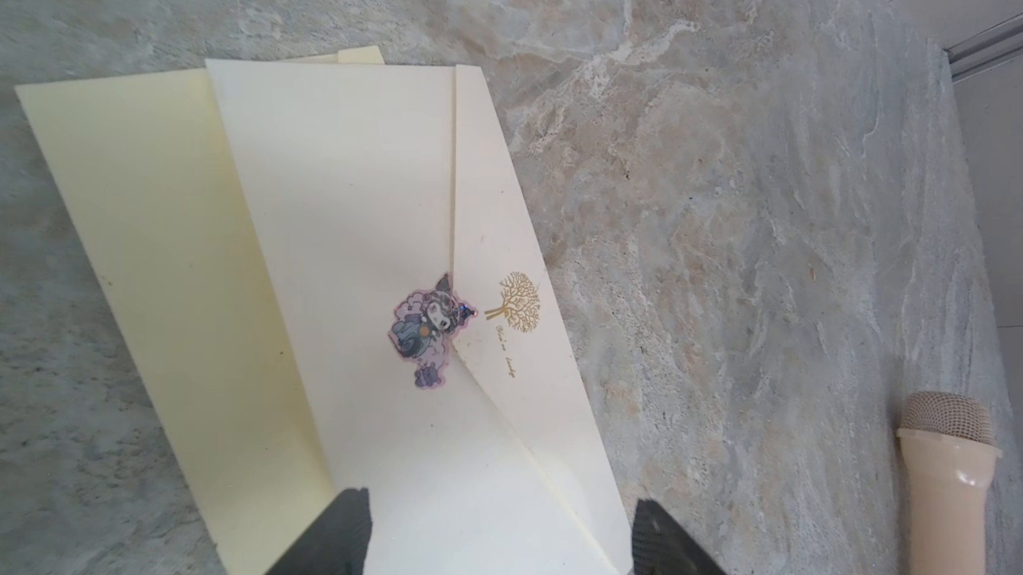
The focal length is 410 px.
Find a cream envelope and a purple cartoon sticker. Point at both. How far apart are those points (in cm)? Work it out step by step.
Cream envelope: pixel (369, 153), depth ≈ 16.3 cm
Purple cartoon sticker: pixel (431, 315), depth ≈ 16.3 cm
Gap in the image plane ≈ 6.4 cm
Depth gap = 16.3 - 16.3 = 0.0 cm
Total distance = √(gap in the image plane² + depth gap²) = √(6.4² + 0.0²) = 6.4 cm
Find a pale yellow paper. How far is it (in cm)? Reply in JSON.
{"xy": [132, 138], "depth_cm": 12.9}
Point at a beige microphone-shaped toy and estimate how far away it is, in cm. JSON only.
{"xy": [951, 453], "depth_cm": 27.4}
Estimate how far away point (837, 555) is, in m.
0.259
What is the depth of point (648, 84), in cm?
24.7
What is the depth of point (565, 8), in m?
0.226
